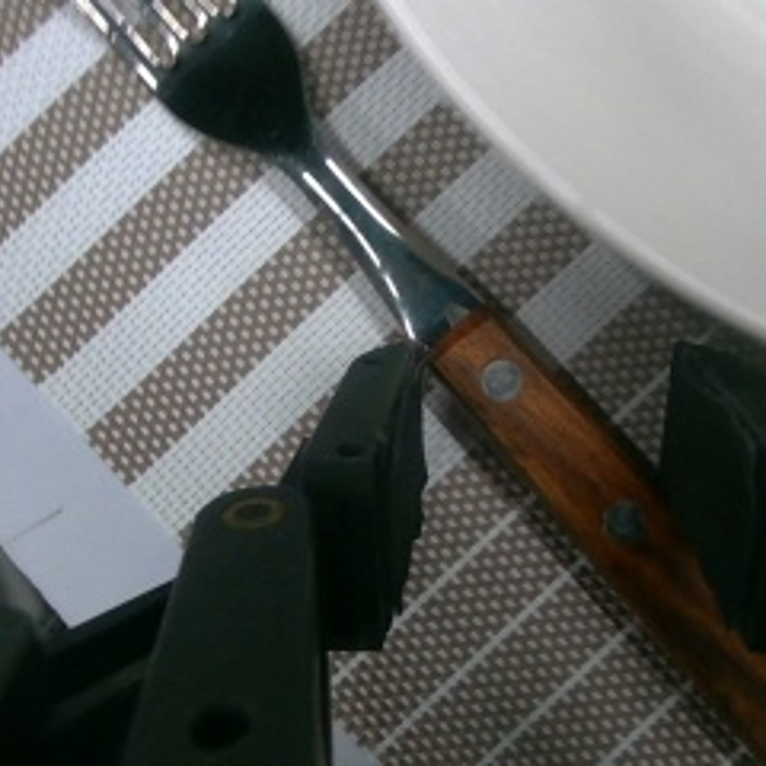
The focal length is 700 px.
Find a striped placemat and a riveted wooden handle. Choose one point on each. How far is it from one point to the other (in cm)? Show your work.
Striped placemat: at (154, 279), depth ≈ 11.5 cm
Riveted wooden handle: at (572, 458), depth ≈ 9.6 cm
Gap across the image ≈ 7.3 cm
Depth gap = 11.5 − 9.6 = 1.9 cm
Total distance = √(gap across the image² + depth gap²) = √(7.3² + 1.9²) = 7.5 cm
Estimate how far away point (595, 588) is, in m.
0.11
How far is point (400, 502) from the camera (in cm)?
8.0
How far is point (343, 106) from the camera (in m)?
0.11
